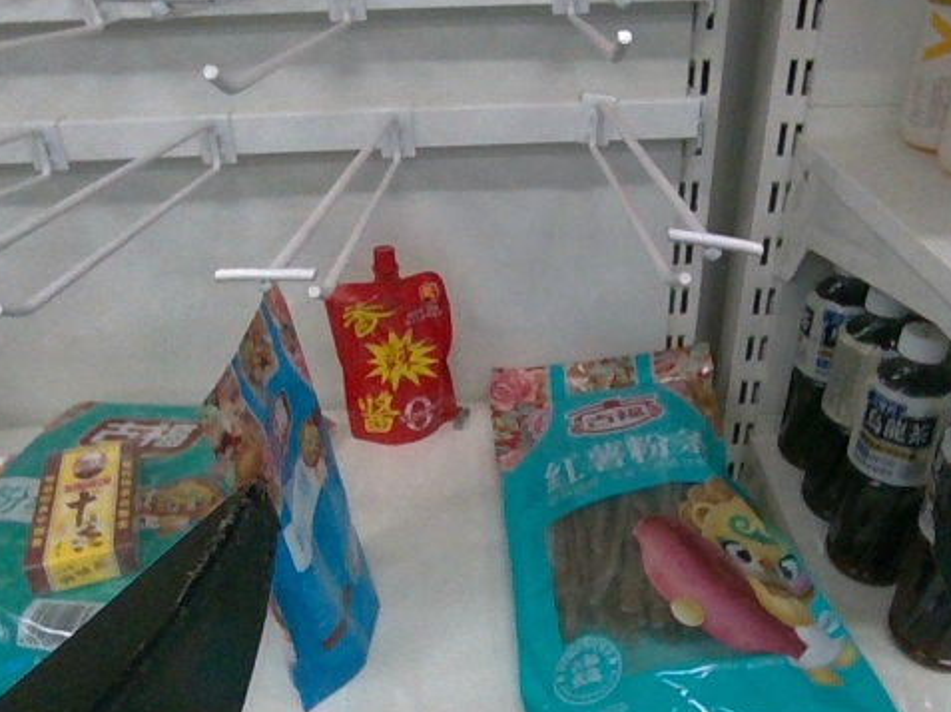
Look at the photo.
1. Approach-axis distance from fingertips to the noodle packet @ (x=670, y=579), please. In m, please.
0.272 metres
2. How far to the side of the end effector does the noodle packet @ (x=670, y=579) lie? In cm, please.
Right by 8.2 centimetres
